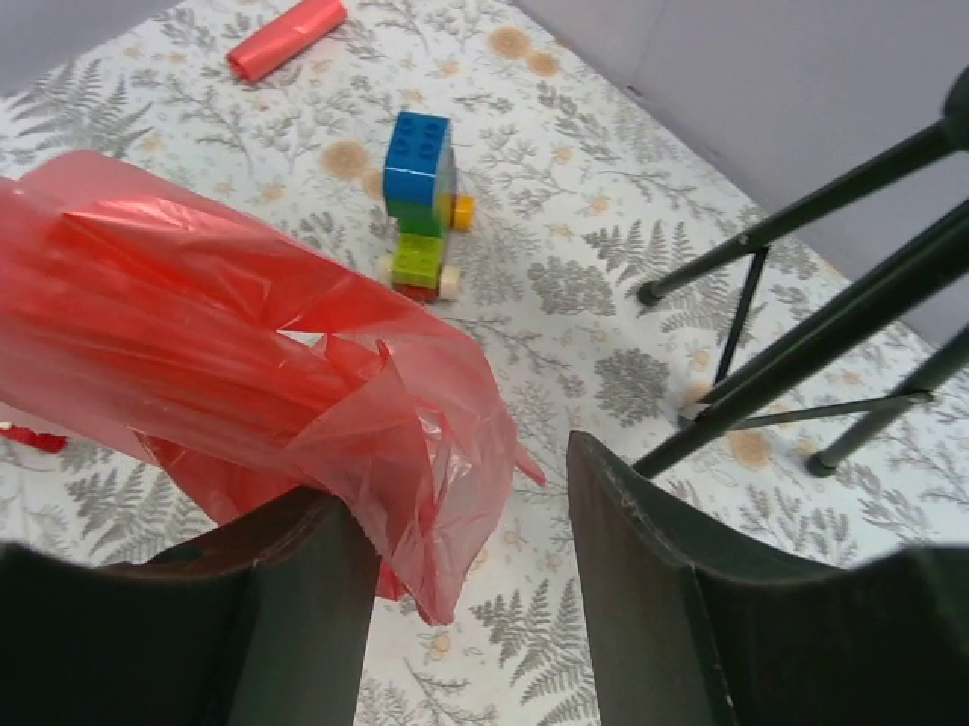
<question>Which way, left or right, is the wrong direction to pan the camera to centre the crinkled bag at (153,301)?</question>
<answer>right</answer>
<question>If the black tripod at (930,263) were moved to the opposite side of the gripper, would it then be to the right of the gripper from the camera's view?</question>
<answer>no</answer>
